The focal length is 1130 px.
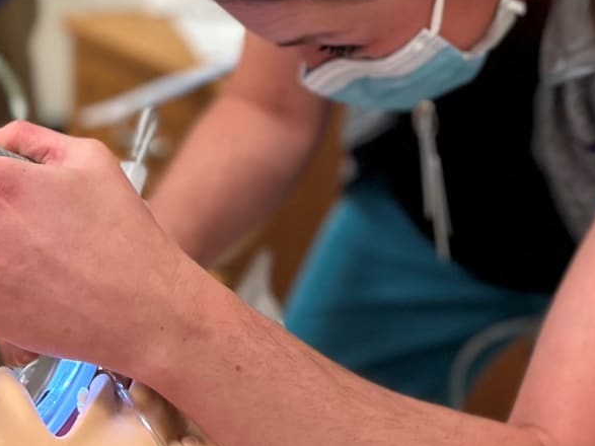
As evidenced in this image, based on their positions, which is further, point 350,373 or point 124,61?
point 124,61

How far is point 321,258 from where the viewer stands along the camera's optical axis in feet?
3.80

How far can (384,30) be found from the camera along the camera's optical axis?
697 mm

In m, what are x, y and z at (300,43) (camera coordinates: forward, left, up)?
(0.72, 0.00, 0.11)

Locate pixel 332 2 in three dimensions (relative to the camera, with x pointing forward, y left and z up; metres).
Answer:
(0.66, -0.02, 0.13)

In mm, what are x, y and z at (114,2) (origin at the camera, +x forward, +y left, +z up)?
(2707, 438, 528)

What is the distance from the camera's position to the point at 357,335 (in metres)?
1.13

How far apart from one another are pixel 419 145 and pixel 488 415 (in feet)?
1.77

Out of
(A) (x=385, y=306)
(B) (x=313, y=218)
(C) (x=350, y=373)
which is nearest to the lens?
(C) (x=350, y=373)

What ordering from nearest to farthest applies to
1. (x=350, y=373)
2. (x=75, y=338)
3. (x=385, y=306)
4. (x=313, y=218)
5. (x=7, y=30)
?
(x=75, y=338), (x=350, y=373), (x=385, y=306), (x=7, y=30), (x=313, y=218)

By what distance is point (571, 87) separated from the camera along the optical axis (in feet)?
2.63

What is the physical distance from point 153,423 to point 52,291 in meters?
0.11

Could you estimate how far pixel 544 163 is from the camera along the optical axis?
87 cm

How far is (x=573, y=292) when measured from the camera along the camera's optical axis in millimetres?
686

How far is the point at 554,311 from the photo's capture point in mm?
693

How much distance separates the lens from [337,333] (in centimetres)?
113

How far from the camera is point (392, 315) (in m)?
1.12

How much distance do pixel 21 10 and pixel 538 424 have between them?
2.98 ft

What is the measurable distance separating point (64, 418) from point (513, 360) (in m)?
0.97

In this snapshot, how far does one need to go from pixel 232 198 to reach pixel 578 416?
386 millimetres

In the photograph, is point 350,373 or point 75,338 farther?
point 350,373

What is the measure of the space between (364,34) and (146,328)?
264 millimetres

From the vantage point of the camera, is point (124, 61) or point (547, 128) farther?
point (124, 61)
